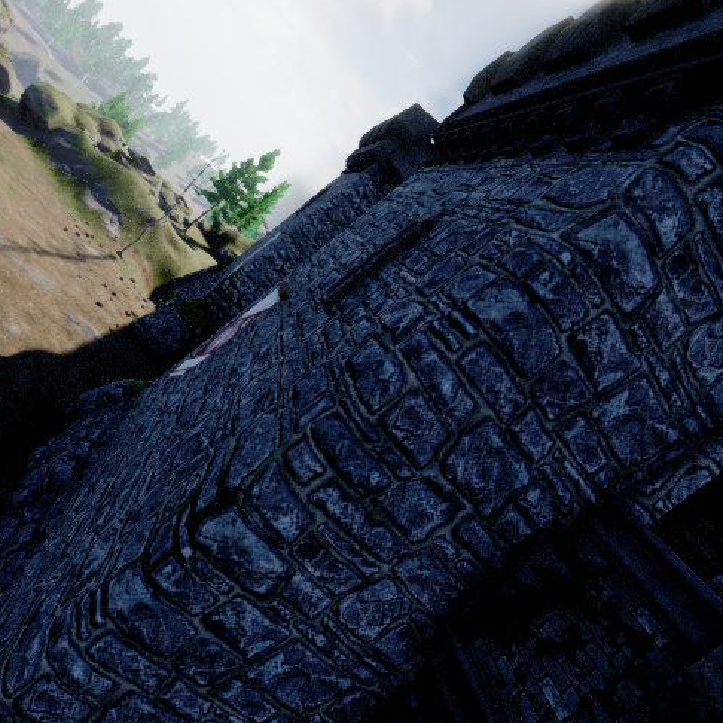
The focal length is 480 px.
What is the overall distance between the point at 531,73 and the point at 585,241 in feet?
25.7

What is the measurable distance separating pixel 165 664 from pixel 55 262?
68.2ft

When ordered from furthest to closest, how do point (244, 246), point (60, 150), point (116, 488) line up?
point (244, 246) > point (60, 150) > point (116, 488)

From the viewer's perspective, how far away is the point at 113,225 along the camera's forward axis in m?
29.9

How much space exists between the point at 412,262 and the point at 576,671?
533 cm

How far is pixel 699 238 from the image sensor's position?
15.5 ft

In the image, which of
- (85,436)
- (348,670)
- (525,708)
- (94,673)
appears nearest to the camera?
(525,708)

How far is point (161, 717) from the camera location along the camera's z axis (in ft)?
19.1

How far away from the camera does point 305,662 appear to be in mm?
5905

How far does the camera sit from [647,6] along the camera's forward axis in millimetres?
6405

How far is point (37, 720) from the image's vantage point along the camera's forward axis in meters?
5.56

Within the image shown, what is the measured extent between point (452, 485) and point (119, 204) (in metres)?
33.2

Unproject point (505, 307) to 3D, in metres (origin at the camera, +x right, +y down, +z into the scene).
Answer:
(1.47, -0.57, 4.77)

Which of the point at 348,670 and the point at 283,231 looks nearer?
the point at 348,670

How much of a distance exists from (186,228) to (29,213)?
1036 inches

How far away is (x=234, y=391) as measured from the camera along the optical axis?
806cm

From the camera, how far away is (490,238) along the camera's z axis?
5.92 metres

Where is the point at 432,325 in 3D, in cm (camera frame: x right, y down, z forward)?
(77, -41, 513)

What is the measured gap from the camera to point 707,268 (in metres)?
4.87

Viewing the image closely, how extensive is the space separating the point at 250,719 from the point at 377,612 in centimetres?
204

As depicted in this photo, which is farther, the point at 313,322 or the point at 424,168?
the point at 424,168

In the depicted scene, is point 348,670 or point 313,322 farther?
point 313,322

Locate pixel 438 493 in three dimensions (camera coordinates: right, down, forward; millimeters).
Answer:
(852, 1426, 5342)
